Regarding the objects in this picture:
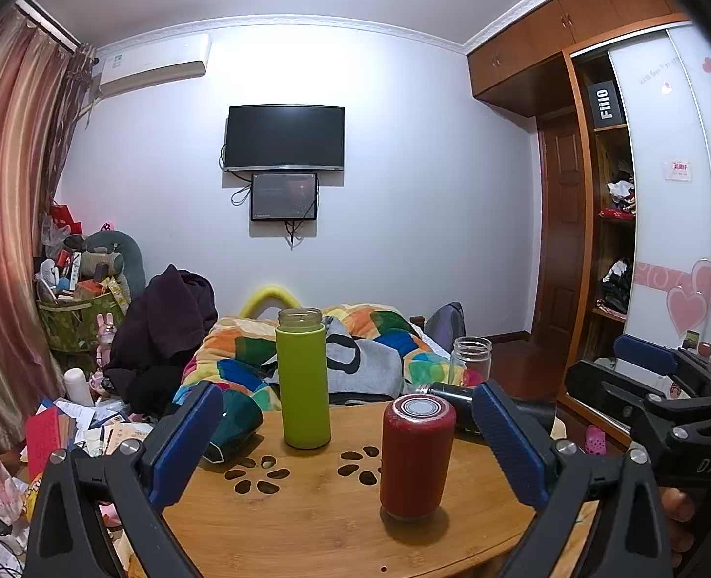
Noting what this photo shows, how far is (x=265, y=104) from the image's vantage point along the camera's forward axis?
157.1 cm

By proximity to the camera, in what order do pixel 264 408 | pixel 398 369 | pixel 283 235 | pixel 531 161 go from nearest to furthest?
1. pixel 264 408
2. pixel 398 369
3. pixel 283 235
4. pixel 531 161

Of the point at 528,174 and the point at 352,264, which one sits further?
the point at 528,174

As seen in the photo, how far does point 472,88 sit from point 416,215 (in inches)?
50.02

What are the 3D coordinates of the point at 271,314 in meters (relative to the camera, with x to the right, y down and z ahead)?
(-0.538, 0.161, 1.871)

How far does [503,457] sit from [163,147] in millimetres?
2161

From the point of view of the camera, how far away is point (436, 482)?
210 millimetres

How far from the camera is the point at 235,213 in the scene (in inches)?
67.68

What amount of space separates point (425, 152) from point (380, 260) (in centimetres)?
85.3

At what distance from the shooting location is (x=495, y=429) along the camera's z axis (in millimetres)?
91

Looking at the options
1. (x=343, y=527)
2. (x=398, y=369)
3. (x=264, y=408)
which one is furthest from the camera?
(x=398, y=369)

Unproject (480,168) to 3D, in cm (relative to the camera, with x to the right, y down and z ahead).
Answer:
(98.3, -94.8, 207.4)

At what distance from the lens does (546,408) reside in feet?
1.03

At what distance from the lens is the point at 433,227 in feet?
6.74

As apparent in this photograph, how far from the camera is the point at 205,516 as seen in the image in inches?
8.23

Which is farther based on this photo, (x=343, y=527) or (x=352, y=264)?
(x=352, y=264)

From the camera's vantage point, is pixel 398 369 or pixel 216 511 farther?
pixel 398 369

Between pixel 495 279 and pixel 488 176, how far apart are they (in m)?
0.84

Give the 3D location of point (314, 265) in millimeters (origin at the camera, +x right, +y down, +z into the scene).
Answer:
(-261, -150, 1902)

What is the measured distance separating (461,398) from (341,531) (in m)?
0.24

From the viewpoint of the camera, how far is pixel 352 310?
1.20 meters

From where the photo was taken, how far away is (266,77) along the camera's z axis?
157.8 centimetres

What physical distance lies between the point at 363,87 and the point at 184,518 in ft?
7.42
